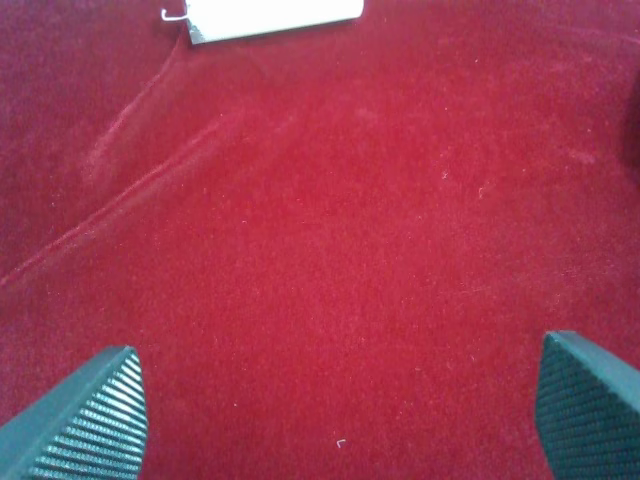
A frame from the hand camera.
### What depth does the camera see point <199, 326> at?
1. 15.8 in
2. 28.2 in
3. 50.2 in
4. 8.9 in
1. 15.8 in

### Is the distance from the camera to point <289, 185> greater than the distance to point <389, 21>?
1. No
2. Yes
1. No

### Tell me whether point <386, 41> is closer to the camera than point <570, 306>.
1. No
2. Yes
1. No

### How far is point <206, 204> from where the picture was taken?
1. 9.5 in
2. 17.9 in
2. 17.9 in

### What's the depth to point <13, 94>?
1. 20.0 in
2. 13.4 in
1. 20.0 in

